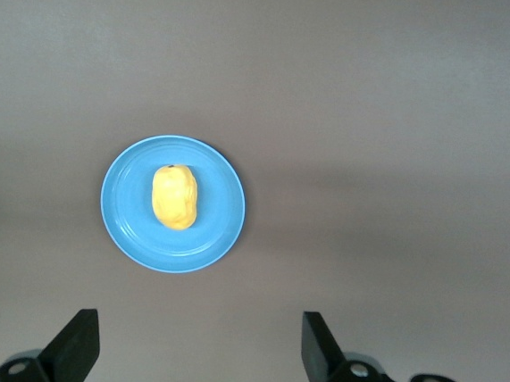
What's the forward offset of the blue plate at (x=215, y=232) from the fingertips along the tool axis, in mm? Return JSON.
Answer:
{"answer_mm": 329}
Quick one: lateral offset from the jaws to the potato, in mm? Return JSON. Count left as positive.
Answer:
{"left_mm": 51}
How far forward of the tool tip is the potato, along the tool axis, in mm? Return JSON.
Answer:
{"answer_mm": 279}
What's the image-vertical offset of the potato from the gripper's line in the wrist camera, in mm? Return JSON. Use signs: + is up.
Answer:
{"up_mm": 21}
